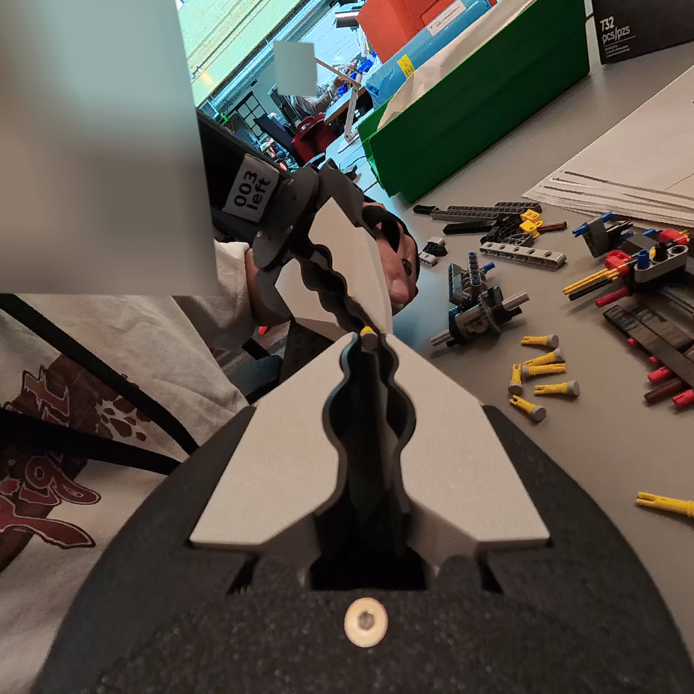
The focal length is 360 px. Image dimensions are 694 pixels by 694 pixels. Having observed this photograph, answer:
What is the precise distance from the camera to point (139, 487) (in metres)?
0.229

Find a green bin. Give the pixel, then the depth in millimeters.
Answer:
(478, 99), 458 millimeters

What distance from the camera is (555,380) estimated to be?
0.628ft

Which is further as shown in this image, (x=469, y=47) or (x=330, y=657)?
(x=469, y=47)

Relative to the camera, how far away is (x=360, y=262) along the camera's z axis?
17.8cm

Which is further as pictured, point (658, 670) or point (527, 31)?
point (527, 31)

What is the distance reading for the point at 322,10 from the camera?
17.105ft

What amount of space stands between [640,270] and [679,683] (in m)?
0.189

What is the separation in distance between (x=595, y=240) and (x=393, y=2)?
1327 millimetres

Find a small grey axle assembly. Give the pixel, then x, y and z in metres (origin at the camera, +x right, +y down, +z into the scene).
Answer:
(478, 312), at (0.090, -0.022, 0.238)

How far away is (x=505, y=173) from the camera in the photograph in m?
0.411

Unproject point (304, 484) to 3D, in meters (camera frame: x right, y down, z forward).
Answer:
(-0.008, 0.029, 0.073)

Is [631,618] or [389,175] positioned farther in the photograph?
[389,175]

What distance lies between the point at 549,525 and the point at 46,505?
0.235m

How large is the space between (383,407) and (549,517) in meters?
0.206

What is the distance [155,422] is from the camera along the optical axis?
0.265m

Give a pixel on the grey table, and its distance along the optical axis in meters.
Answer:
(632, 462), 0.141 meters

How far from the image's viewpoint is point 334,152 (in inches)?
56.05

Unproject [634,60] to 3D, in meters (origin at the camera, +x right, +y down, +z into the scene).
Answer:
(0.321, -0.315, 0.400)

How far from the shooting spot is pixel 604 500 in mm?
137
